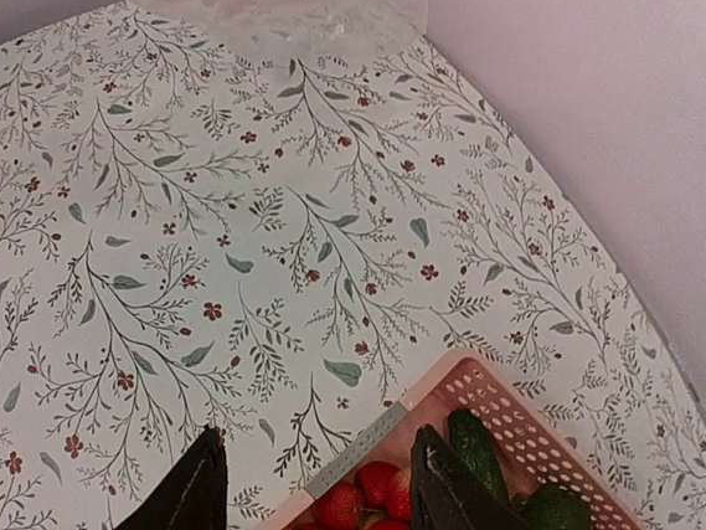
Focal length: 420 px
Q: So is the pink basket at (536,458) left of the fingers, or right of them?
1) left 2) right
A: 2
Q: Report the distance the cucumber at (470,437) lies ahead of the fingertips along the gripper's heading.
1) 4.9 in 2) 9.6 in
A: 1
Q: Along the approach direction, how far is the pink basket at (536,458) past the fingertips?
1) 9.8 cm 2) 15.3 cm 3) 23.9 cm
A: 1
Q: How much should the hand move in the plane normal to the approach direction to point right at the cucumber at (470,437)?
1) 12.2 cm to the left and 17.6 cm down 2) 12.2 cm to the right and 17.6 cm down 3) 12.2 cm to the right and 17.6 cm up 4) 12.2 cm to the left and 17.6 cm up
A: 2
